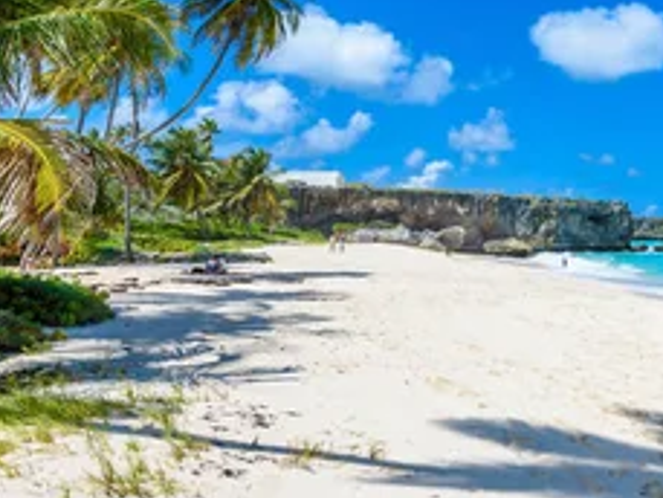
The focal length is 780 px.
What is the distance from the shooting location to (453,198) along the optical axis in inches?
3063

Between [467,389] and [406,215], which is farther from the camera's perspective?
[406,215]

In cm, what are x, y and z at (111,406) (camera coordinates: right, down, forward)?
(-140, 104, 614)

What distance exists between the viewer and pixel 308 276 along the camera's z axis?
2132cm

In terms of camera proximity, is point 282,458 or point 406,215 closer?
point 282,458

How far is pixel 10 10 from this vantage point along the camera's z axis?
762 centimetres

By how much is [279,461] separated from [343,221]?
229 ft

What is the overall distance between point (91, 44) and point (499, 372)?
5.17m

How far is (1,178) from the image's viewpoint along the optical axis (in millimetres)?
6668

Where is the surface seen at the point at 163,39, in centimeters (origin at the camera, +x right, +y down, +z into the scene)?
(-154, -207, 805)

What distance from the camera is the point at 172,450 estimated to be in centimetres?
512

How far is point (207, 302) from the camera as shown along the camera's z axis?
45.7 ft

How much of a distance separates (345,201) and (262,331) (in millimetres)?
65106

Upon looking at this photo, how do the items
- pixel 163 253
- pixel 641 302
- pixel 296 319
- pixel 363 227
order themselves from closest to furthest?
pixel 296 319 → pixel 641 302 → pixel 163 253 → pixel 363 227

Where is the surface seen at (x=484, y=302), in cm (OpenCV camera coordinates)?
(324, 112, 1613)

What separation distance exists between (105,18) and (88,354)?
10.8 ft

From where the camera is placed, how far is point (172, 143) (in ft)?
139

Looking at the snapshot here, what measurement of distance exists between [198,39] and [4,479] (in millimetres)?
26952

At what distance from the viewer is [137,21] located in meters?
7.87

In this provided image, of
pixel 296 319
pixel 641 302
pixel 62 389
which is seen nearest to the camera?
pixel 62 389

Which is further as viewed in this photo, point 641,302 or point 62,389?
point 641,302

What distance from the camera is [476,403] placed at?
273 inches

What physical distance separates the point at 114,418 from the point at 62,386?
1.24 m
